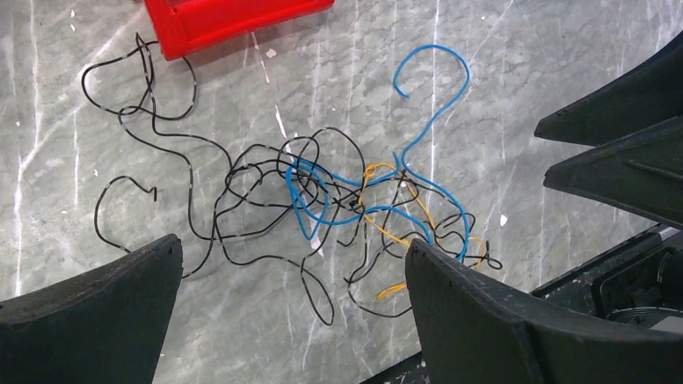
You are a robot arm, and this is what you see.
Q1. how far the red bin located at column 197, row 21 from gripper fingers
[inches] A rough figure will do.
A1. around 6 in

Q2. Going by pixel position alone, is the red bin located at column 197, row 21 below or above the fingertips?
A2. above

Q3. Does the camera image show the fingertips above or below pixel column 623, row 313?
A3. above

